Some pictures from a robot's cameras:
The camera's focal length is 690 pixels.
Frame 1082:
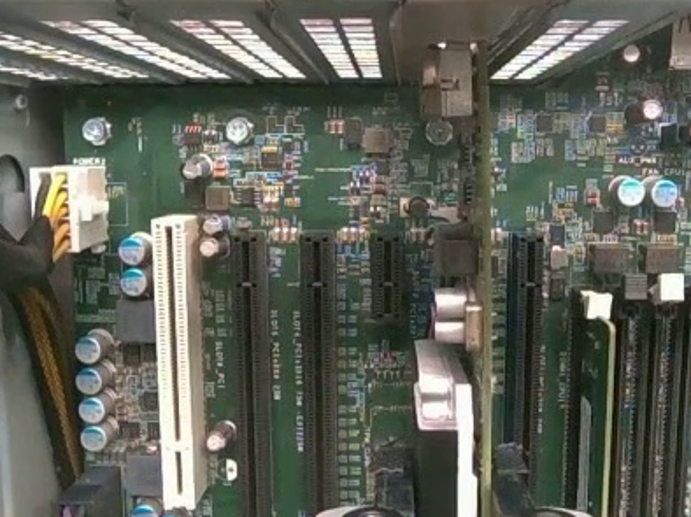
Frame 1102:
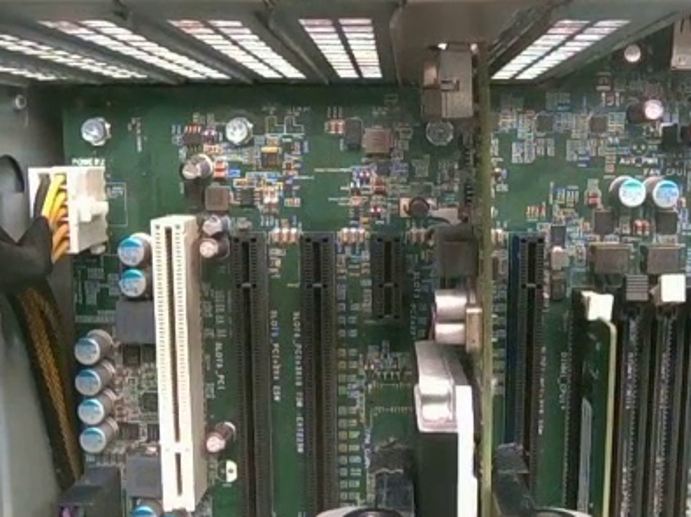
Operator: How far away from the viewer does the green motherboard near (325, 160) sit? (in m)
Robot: 0.204m
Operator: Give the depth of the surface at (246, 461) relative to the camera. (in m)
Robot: 0.217m
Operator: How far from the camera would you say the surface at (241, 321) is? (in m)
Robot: 0.208m
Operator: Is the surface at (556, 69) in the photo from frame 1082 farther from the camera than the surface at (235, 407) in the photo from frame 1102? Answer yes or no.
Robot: no
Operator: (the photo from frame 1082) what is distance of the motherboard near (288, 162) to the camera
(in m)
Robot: 0.205m
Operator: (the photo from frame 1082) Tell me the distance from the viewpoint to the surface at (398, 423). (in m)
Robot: 0.214m
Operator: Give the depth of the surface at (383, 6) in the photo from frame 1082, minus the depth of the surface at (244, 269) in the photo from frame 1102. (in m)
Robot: -0.106m
